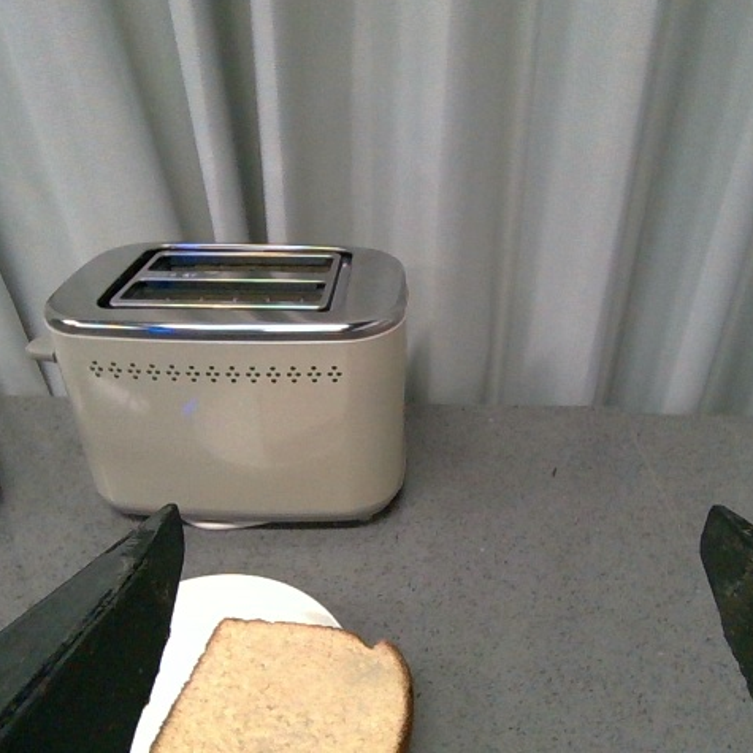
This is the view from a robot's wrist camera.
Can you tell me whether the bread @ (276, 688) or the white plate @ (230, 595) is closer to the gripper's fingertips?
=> the bread
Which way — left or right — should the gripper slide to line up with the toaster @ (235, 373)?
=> left
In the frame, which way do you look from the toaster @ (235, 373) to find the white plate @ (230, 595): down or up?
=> down
